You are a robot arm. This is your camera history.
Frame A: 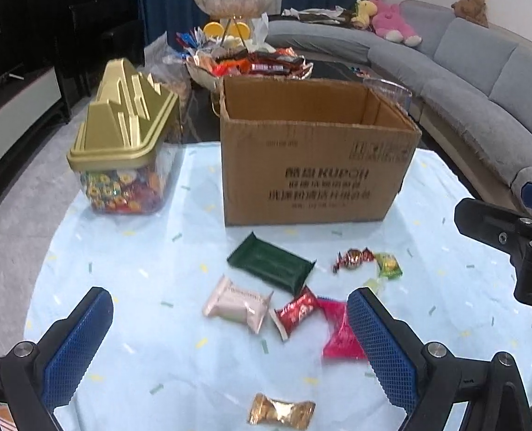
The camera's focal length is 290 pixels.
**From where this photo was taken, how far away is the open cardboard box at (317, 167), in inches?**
12.3 inches

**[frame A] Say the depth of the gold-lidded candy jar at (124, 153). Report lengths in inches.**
11.9 inches

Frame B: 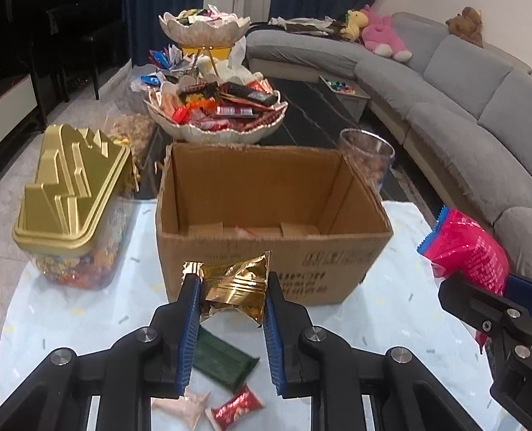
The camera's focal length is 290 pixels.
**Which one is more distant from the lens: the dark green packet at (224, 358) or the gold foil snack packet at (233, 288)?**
The dark green packet

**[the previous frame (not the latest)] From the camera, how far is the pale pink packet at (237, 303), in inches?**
10.6 inches

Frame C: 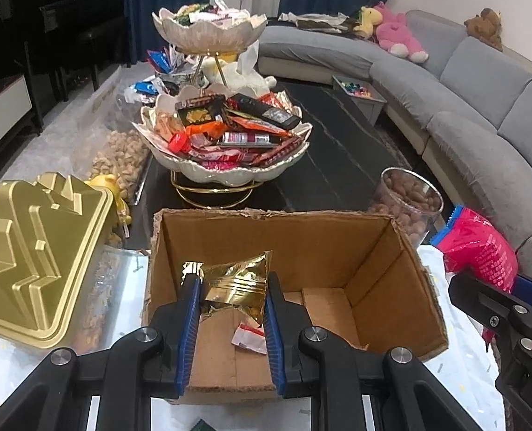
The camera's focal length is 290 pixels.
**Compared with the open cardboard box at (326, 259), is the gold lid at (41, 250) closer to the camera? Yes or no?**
Yes

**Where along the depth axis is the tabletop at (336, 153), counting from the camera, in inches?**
24.9 inches

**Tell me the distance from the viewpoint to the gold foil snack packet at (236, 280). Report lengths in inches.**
4.5 inches

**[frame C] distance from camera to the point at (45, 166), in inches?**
41.3 inches

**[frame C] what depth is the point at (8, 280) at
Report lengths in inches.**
6.3 inches

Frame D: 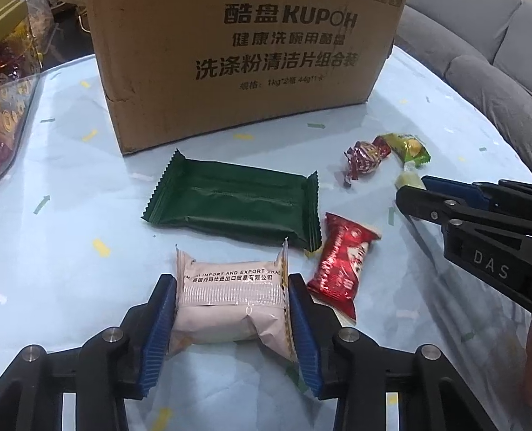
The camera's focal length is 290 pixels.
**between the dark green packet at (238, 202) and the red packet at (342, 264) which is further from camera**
The dark green packet

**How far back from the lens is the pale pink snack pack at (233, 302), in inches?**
4.0 inches

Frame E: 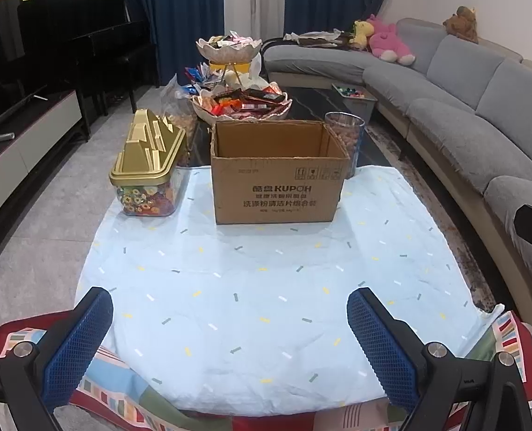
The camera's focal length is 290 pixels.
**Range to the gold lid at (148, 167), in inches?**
19.2 inches

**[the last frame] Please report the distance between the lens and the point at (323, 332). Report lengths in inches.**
15.5 inches

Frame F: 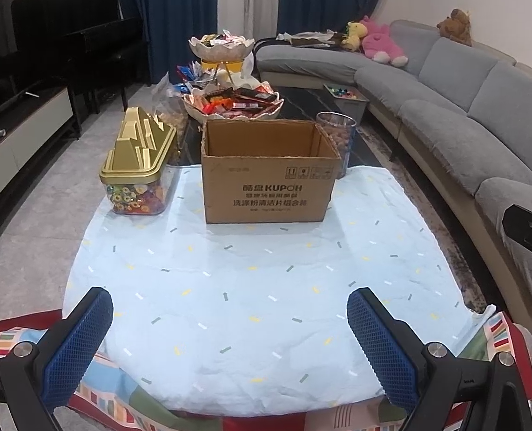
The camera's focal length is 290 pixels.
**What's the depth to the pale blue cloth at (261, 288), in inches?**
17.6 inches

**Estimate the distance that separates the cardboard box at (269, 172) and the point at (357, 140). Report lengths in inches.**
21.1 inches

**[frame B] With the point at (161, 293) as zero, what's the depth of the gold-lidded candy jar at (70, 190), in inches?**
-2.8 inches

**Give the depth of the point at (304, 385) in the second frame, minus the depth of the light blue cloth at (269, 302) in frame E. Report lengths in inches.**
-14.3 inches

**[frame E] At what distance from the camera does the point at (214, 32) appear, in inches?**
90.0 inches

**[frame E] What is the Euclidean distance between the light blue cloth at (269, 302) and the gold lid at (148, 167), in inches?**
12.6 inches

